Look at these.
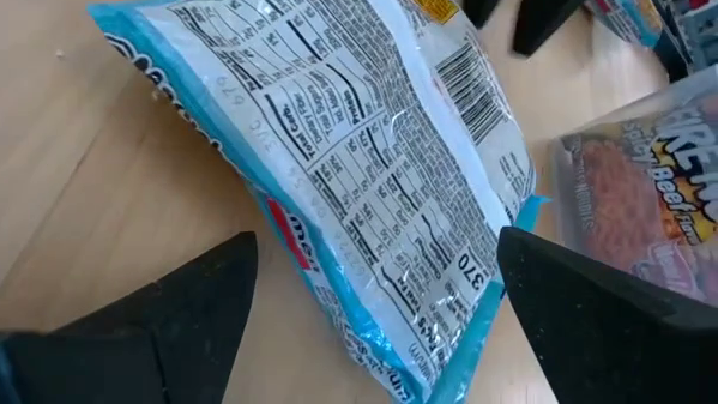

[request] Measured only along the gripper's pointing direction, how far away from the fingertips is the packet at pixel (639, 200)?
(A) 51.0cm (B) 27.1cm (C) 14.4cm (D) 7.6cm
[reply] D
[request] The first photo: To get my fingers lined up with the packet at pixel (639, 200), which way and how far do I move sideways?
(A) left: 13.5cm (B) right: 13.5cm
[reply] B
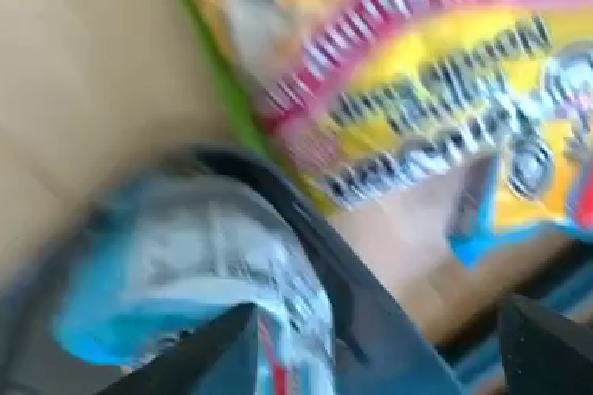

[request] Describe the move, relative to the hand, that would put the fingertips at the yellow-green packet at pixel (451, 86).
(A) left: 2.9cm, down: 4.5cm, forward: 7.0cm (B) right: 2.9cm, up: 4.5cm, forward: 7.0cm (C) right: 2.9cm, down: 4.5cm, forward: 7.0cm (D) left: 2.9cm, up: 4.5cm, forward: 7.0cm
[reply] B
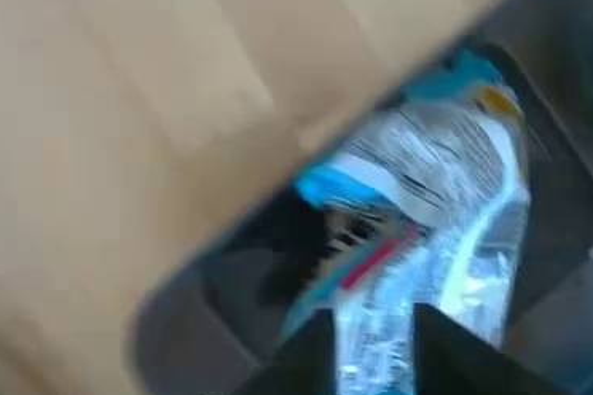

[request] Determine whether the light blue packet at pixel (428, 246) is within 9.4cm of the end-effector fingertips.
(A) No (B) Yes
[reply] B
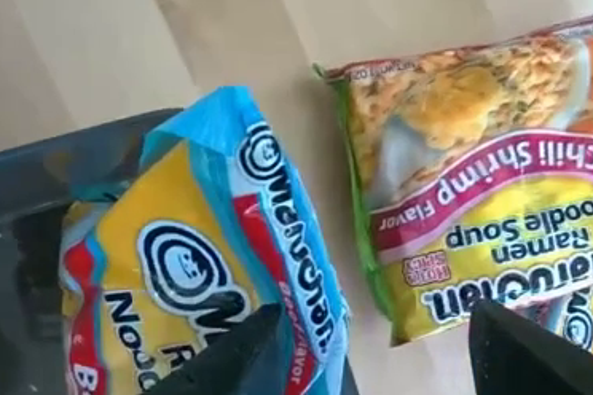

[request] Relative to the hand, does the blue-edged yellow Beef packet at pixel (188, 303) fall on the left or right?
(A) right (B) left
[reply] B
